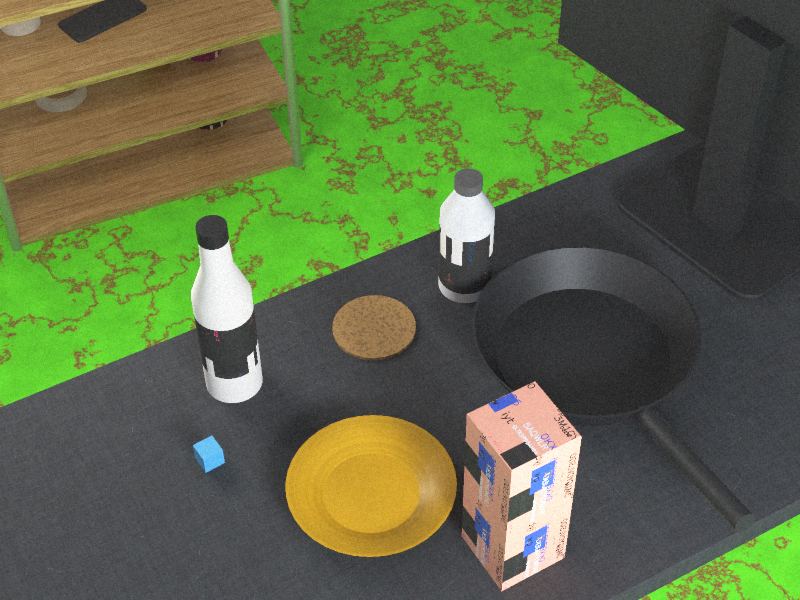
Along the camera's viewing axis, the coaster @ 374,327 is 5.1 feet out.
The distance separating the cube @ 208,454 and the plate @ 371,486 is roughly 0.5 feet.
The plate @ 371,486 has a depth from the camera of 4.7 feet.
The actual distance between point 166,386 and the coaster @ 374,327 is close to 0.8 feet.
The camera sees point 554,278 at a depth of 5.2 feet.
